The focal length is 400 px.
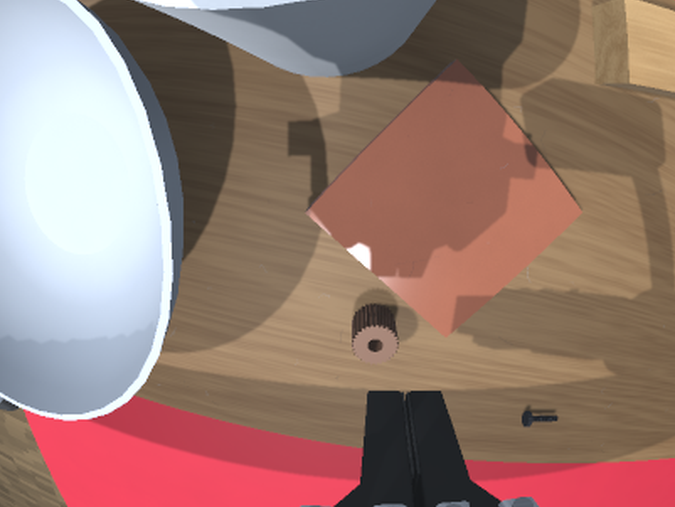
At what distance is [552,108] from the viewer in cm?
14.8

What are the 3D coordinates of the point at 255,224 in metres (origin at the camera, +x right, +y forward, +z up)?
(-0.036, 0.173, 0.013)

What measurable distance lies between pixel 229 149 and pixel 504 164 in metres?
0.114

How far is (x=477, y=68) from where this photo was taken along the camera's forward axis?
0.145 metres

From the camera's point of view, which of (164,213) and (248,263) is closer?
(164,213)

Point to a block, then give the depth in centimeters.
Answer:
(655,51), 11.0 centimeters

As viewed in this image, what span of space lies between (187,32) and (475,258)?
0.157 metres

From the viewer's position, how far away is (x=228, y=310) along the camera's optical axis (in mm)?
189

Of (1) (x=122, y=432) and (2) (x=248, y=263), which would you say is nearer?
(2) (x=248, y=263)

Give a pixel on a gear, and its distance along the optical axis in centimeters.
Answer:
[374, 325], 16.6 centimeters

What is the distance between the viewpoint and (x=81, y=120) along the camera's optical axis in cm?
15.4

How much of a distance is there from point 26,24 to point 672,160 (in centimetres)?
30.1

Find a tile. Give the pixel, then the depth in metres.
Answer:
(446,201), 0.156 metres

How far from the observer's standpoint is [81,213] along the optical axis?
0.557 feet

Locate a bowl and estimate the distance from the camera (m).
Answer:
(46, 199), 0.168 m

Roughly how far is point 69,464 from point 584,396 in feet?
1.300

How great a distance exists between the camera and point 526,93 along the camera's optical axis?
0.481 feet

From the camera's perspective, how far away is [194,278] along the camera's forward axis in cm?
18.4

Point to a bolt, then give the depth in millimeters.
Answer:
(529, 418), 197 millimeters

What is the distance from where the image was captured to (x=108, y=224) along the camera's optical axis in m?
0.171

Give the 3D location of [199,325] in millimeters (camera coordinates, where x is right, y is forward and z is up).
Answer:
(-71, 193, -36)
